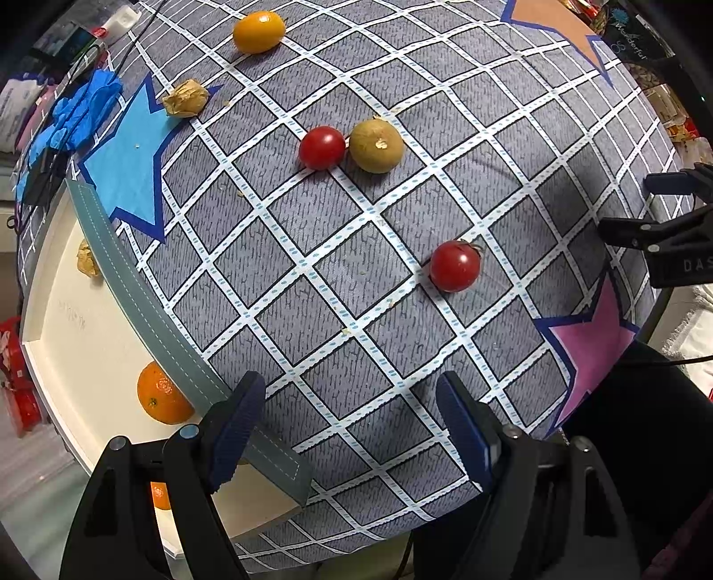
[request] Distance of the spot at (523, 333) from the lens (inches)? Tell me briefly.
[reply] From where the picture was taken, the spot at (523, 333) is about 4.9in away.
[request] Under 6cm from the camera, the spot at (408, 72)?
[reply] no
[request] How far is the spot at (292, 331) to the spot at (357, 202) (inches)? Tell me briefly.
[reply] The distance separating the spot at (292, 331) and the spot at (357, 202) is roughly 2.8in.
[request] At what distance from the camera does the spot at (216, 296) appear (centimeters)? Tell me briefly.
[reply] The spot at (216, 296) lies at roughly 13.3cm from the camera.
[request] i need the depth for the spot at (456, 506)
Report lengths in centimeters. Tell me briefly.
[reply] From where the picture was taken, the spot at (456, 506) is about 13.4cm away.
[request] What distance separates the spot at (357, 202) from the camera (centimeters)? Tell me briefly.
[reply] Seen from the camera, the spot at (357, 202) lies at a depth of 12.4cm.
